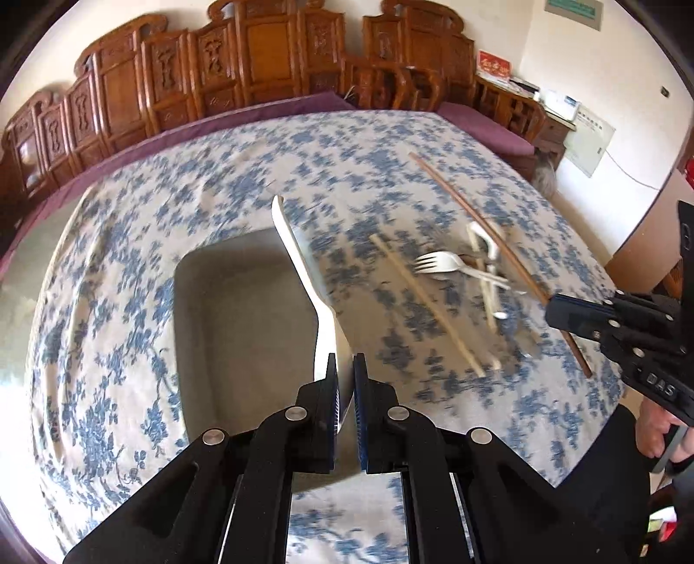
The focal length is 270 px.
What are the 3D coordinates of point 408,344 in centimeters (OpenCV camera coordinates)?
(5.6, 4.4, 23.5)

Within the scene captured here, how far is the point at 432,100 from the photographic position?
666 mm

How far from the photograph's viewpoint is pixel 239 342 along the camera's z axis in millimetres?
224

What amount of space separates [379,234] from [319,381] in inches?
9.39

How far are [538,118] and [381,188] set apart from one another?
1206mm

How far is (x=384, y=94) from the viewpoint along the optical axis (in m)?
0.71

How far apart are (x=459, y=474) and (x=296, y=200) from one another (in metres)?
0.35

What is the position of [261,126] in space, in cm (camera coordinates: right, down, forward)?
(-19.3, -38.5, 49.6)

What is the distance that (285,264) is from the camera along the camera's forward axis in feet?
0.88

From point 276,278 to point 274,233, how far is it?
0.162 ft

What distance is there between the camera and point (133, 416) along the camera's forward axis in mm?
171

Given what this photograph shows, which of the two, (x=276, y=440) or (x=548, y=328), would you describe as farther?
(x=548, y=328)

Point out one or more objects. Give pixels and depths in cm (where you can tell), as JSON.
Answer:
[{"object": "desk", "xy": [130, 391], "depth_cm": 18.4}, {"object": "white plastic spoon", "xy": [304, 278]}, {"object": "dark brown chopstick", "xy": [479, 219]}, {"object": "grey tray", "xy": [243, 313], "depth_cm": 23.9}]

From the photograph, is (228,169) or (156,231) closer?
(156,231)

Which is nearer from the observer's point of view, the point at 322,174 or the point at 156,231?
the point at 156,231

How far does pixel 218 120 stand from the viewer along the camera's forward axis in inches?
32.01

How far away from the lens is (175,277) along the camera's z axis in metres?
0.20

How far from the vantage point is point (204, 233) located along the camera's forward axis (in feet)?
0.98
